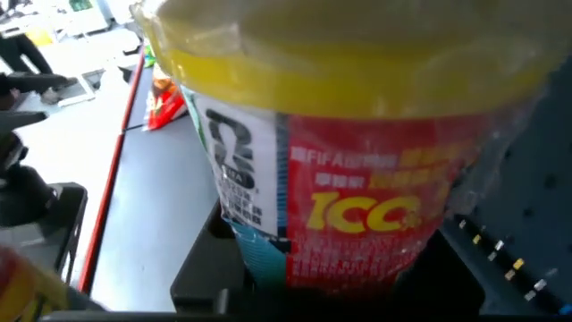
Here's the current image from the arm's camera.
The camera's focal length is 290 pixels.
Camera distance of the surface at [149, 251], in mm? 301 millimetres
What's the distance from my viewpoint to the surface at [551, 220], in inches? 6.1 inches
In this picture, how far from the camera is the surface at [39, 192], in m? 0.464 metres
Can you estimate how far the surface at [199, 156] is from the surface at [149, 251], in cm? 14.1 centimetres
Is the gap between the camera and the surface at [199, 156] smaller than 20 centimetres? no
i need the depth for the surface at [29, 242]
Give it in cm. 44.0 centimetres
